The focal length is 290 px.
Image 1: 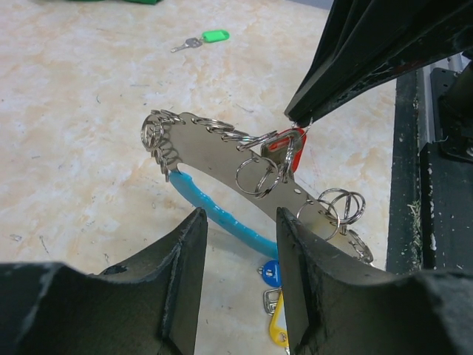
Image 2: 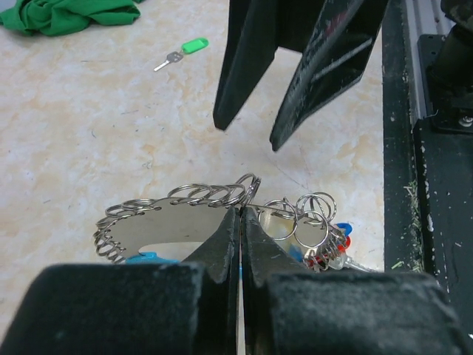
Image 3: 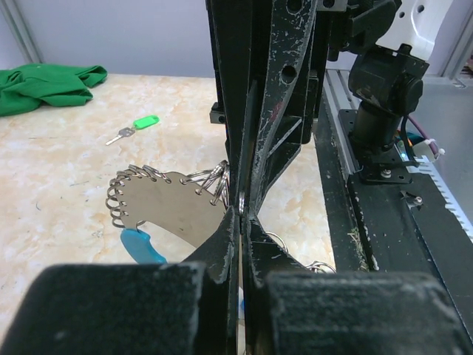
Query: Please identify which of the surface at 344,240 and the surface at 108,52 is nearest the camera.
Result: surface at 344,240
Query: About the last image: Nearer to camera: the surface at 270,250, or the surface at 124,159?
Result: surface at 270,250
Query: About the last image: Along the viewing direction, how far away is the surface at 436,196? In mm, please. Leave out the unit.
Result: 370
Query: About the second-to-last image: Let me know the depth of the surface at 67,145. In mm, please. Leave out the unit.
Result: 368
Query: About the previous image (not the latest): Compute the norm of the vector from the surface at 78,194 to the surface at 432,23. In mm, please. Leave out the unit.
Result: 586
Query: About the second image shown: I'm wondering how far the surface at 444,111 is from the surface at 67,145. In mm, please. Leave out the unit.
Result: 471
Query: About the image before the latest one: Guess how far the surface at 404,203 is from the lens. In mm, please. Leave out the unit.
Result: 313
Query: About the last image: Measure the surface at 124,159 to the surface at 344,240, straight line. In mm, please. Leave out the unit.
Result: 326
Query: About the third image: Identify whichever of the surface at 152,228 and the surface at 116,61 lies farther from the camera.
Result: surface at 116,61
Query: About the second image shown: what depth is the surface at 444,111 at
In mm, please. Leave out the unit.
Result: 344
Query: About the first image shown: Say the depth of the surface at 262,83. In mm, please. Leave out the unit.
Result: 404
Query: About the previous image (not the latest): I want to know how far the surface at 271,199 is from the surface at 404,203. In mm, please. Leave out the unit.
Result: 146
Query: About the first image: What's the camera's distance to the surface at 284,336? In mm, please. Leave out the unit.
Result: 216
